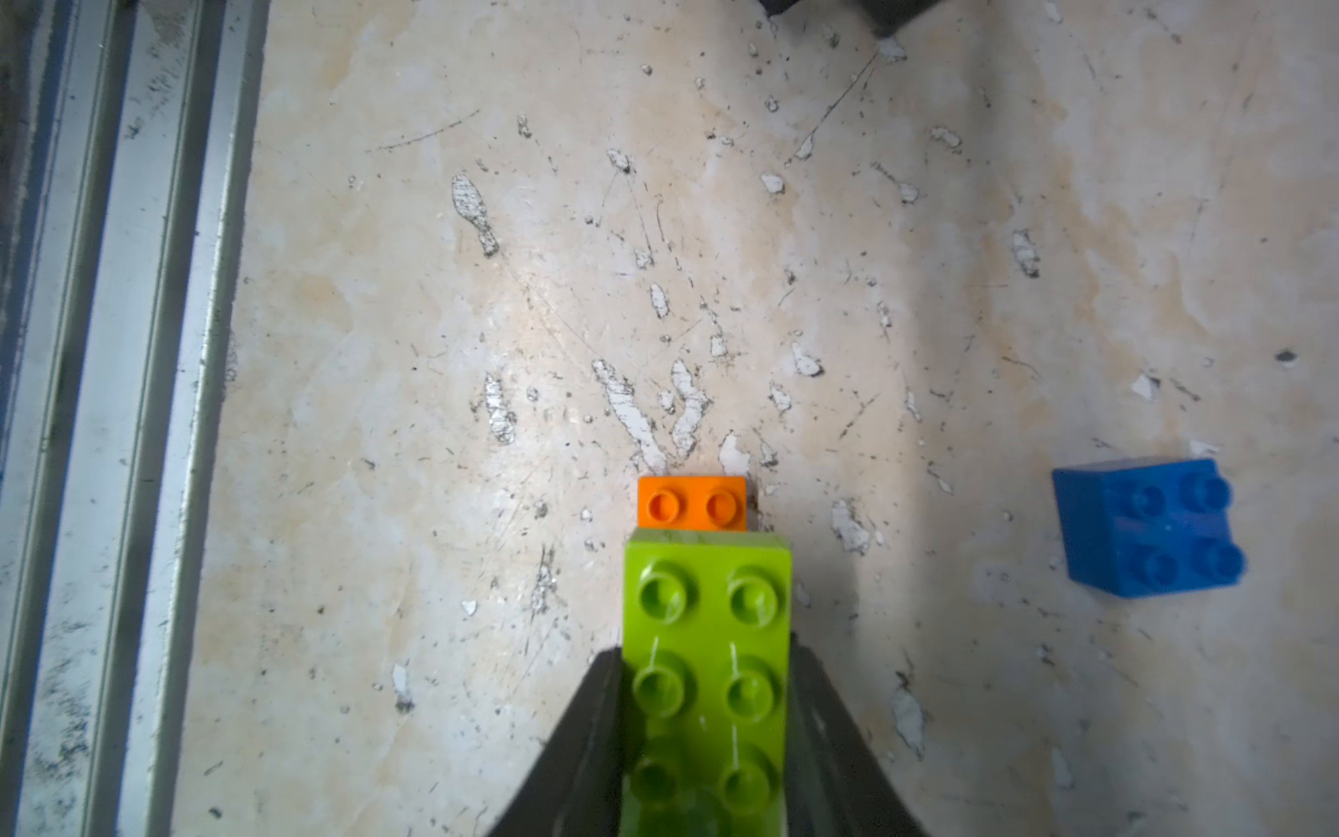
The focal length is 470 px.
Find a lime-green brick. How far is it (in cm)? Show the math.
Position in the image: (704, 582)
Edges: (623, 681), (786, 685)
Span in the image = sqrt((786 - 623)^2 + (685 - 681)^2) = 163 px
Real span: about 2.9 cm
Distance = focal length * real span / span in the image = 470 * 2.9 / 163 = 8.4 cm
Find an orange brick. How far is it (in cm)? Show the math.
Position in the image: (699, 503)
Edges: (638, 503), (745, 503)
Span in the image = 745 - 638 = 107 px
Real span: about 3.0 cm
Distance = focal length * real span / span in the image = 470 * 3.0 / 107 = 13.2 cm
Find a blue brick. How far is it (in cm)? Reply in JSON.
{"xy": [1146, 530], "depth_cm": 12.3}
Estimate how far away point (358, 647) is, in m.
0.146
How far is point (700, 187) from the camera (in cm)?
15.5
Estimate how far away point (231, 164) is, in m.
0.162
